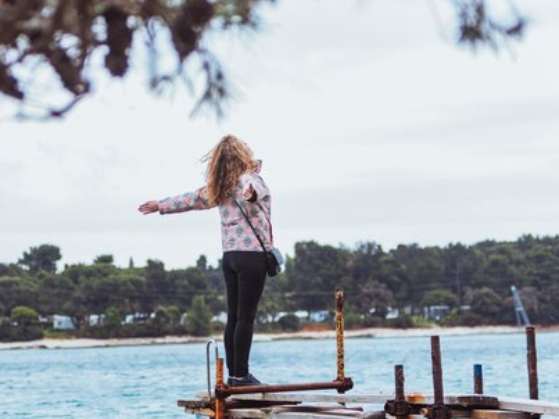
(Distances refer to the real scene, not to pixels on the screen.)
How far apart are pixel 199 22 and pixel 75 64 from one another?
19.2 inches

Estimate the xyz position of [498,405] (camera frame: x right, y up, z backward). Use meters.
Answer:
(1.61, -1.44, -9.90)

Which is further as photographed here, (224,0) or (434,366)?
(434,366)

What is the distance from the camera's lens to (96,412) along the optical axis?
3966 cm

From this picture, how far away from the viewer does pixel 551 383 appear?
48796 mm

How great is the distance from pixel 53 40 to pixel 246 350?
18.6 feet

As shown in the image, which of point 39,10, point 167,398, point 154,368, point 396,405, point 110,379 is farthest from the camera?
point 154,368

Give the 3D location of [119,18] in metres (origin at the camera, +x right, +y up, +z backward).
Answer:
(-0.59, 0.70, -4.92)

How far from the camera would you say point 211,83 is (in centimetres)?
516

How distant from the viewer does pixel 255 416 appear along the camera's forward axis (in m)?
10.8

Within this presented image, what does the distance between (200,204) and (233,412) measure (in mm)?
1818

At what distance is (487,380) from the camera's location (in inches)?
2019

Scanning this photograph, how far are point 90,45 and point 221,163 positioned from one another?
517cm

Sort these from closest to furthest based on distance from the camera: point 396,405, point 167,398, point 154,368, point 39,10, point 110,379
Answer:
point 39,10 → point 396,405 → point 167,398 → point 110,379 → point 154,368

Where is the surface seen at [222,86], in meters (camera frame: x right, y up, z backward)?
(-0.22, 0.47, -5.17)

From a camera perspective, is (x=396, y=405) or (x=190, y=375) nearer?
(x=396, y=405)

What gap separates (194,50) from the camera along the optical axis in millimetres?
5069

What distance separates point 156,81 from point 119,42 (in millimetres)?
214

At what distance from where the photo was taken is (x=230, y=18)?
16.7 feet

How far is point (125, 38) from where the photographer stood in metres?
4.93

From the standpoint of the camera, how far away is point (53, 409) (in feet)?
140

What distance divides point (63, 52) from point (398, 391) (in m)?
5.85

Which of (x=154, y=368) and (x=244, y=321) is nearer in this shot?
(x=244, y=321)
